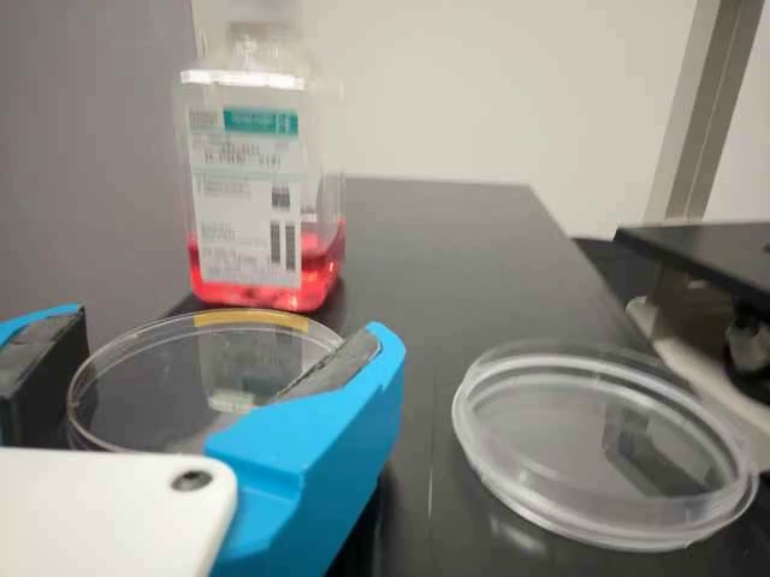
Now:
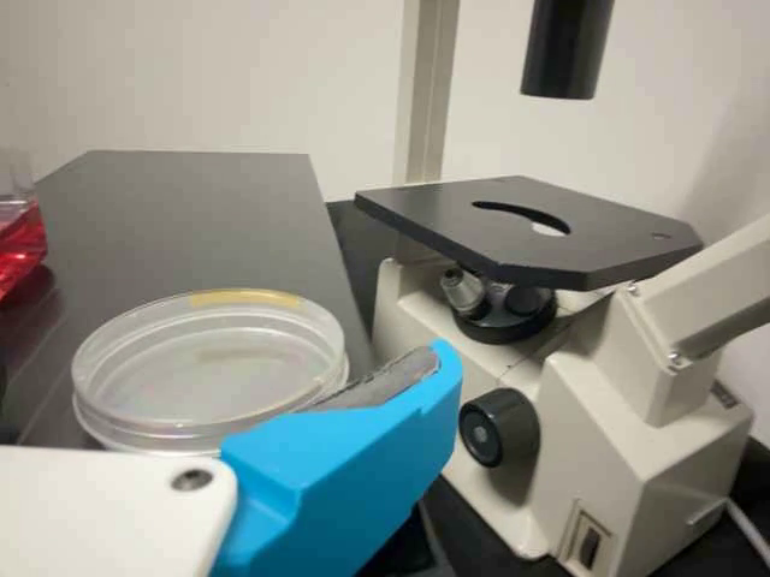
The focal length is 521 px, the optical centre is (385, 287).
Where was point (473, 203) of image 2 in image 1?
[764, 247]
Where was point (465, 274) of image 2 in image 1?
[761, 325]
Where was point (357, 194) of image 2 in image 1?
[619, 231]
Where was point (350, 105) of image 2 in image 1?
[559, 135]
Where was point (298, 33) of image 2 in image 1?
[515, 65]
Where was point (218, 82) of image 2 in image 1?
[431, 114]
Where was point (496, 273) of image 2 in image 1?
out of view
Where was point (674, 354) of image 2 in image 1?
out of view
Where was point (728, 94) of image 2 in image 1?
out of view
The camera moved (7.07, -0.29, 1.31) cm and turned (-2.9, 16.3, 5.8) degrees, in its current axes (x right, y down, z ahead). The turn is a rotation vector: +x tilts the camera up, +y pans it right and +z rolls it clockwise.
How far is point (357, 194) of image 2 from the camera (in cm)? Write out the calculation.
Same point in image 1: (619, 231)
Lens distortion: small
Without the rotation = (619, 231) rotated by (2.9, -16.3, -5.8) degrees = (451, 195)
Disparity in x = 451 − 357 = 94 px
Pixels from centre = 451 − 385 = 66 px
Depth = (focal length × move right − pixels from centre × move ahead) ÷ disparity = (521 × 7.07 − 66 × 1.31) ÷ 94 = (3683.47 − 86.46) ÷ 94 = 3597.01 ÷ 94 = 38.3 cm
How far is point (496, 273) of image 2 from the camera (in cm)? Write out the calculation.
Same point in image 1: out of view, so can't triangulate
Depth by eye ≈ 27.8 cm
